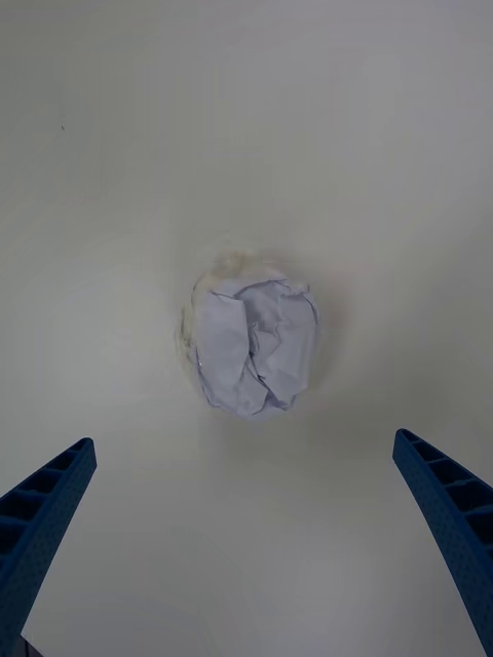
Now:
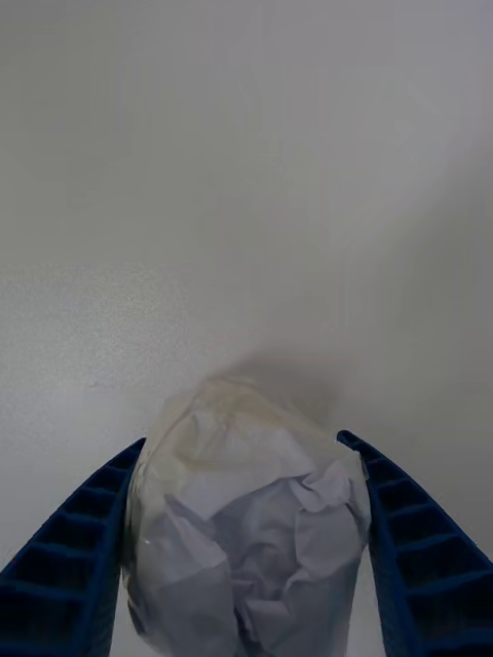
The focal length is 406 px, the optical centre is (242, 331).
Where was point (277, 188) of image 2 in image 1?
[278, 151]
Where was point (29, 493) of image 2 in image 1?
[117, 357]
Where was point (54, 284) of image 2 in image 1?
[133, 217]
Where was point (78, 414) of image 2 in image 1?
[150, 302]
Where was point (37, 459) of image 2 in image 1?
[122, 334]
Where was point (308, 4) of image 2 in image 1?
[294, 35]
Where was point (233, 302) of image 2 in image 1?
[252, 224]
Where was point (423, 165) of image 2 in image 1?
[372, 133]
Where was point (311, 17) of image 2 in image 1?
[296, 43]
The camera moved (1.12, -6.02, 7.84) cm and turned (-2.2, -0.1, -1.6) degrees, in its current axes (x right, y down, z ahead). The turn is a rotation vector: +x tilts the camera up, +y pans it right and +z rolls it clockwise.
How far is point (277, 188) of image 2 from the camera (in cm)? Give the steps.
Match in image 1: (278, 151)
Lens distortion: small
Without the rotation = (278, 151) rotated by (2.2, 0.1, 1.6) degrees = (285, 133)
Disparity in y = 133 - 188 = -55 px
Pixels from centre = 133 - 331 = -198 px
Depth = (focal length * move down - pixels from centre * move ahead) / disparity = (406 * (-6.02) - (-198) * 7.84) / (-55) = (-2444.12 - (-1552.32)) / (-55) = -891.8 / (-55) = 16.2 cm
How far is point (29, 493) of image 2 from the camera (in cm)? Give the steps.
Match in image 1: (117, 357)
Lens distortion: small
Without the rotation = (117, 357) rotated by (2.2, 0.1, 1.6) degrees = (118, 338)
Disparity in y = 338 - 493 = -155 px
Pixels from centre = 338 - 331 = 7 px
Depth = (focal length * move down - pixels from centre * move ahead) / disparity = (406 * (-6.02) - 7 * 7.84) / (-155) = (-2444.12 - 54.88) / (-155) = -2499 / (-155) = 16.1 cm
